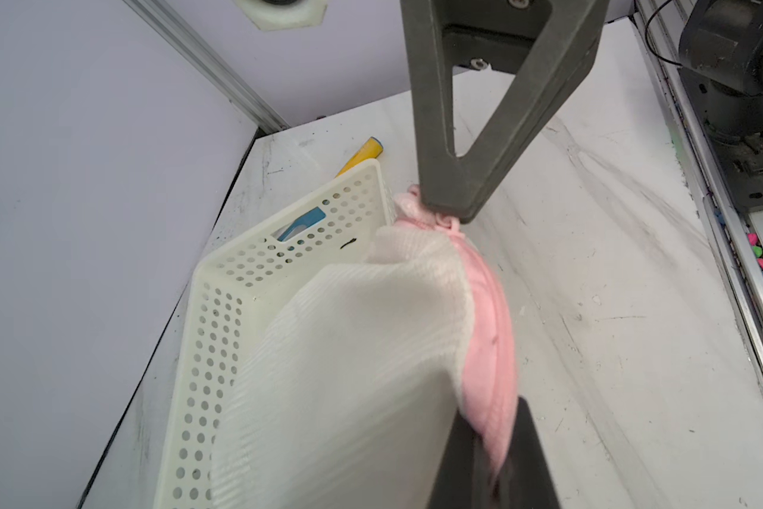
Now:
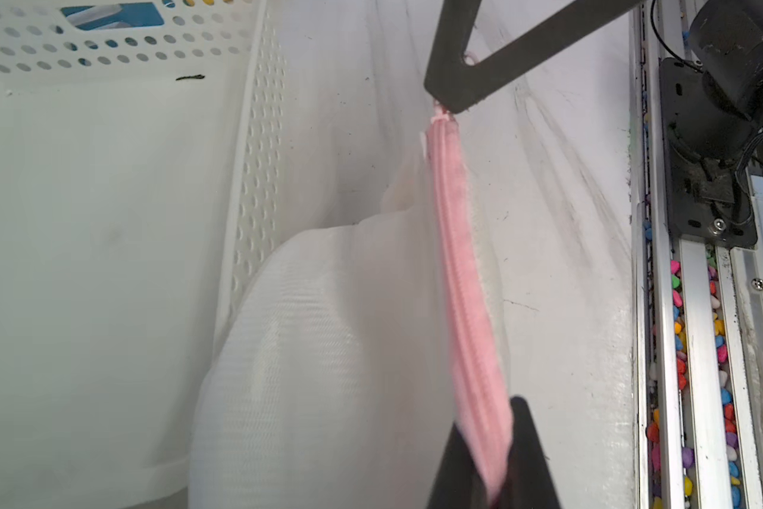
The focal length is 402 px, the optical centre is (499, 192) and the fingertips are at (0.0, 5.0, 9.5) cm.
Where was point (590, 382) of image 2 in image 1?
[708, 360]
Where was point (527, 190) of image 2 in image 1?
[604, 225]
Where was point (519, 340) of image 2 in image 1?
[635, 345]
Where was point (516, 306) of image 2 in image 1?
[625, 319]
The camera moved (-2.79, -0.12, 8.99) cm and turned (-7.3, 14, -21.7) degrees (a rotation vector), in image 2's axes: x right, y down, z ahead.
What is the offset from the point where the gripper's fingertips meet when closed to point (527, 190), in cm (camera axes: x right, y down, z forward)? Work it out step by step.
Match in image 1: (604, 225)
Lens distortion: small
With the camera's turn undone = (604, 225) rotated by (7.3, -14, 21.7) degrees = (496, 192)
Shift in x = 496 - 527 = -31 px
Pixels from centre = 496 - 499 = -3 px
Depth = (focal length * move right - pixels from centre * move ahead) / shift = (402 * (-2.79) - (-3) * 8.99) / (-31) = (-1121.58 - (-26.97)) / (-31) = -1094.61 / (-31) = 35.3 cm
Right of the camera = (x - centre x) * depth / focal length = (527 - 499) * 35.3 / 402 = 2.5 cm
Down from the camera = (y - centre y) * depth / focal length = (190 - 192) * 35.3 / 402 = -0.2 cm
From the fingertips = (right, down, depth) - fingertips = (2.5, -0.2, 35.3) - (0.0, 5.0, 9.5) = (2.5, -5.2, 25.8) cm
Would closing now pinch that exact spot? no
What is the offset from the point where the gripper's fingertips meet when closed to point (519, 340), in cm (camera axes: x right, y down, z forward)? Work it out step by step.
Match in image 1: (635, 345)
Lens distortion: small, but non-square pixels can throw off triangulation
Depth by eye ~ 28.7 cm
Right of the camera ~ 1.4 cm
Down from the camera ~ 9.9 cm
From the fingertips = (right, down, depth) - fingertips = (1.4, 9.9, 28.7) - (0.0, 5.0, 9.5) = (1.4, 4.9, 19.2) cm
Would closing now pinch that exact spot? no
